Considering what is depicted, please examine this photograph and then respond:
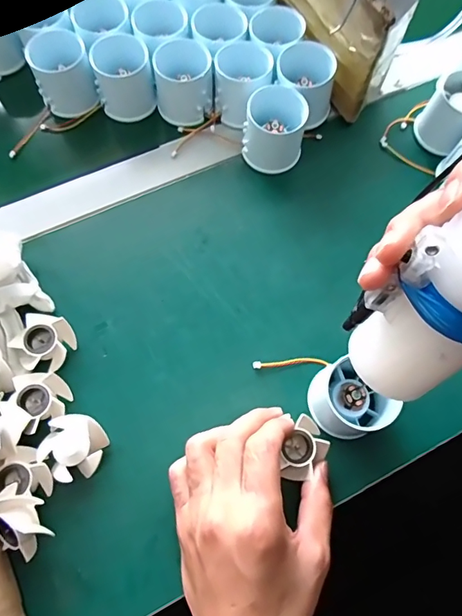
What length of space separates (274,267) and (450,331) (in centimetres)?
18.9

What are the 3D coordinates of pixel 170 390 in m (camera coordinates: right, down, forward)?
(-0.047, 0.063, 0.339)

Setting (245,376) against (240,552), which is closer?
(240,552)

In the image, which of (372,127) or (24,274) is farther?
(372,127)

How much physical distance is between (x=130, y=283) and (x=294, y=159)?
0.628 ft

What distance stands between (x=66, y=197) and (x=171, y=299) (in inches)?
5.24

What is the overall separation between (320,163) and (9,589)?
0.41 metres

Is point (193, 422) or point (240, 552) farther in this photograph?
point (193, 422)

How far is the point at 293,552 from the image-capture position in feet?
0.84

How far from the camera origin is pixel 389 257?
19.7 cm

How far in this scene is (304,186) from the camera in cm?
40.9

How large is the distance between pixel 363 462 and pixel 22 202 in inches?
13.78

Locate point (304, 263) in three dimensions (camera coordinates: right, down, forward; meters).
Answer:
(0.062, -0.037, 0.370)

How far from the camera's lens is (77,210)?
38.1 centimetres

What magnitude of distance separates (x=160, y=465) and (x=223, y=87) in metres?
0.33

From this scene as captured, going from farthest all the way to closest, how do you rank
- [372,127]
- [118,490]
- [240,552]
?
[372,127], [118,490], [240,552]

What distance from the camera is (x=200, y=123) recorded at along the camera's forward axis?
42.5 cm

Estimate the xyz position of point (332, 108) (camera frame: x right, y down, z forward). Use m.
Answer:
(0.099, -0.193, 0.426)

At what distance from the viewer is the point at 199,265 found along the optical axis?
0.37 m

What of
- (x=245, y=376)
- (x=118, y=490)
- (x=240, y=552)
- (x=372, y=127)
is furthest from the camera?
(x=372, y=127)

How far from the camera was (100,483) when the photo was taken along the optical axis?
312mm

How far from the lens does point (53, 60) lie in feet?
1.33

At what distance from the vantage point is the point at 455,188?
0.599 ft
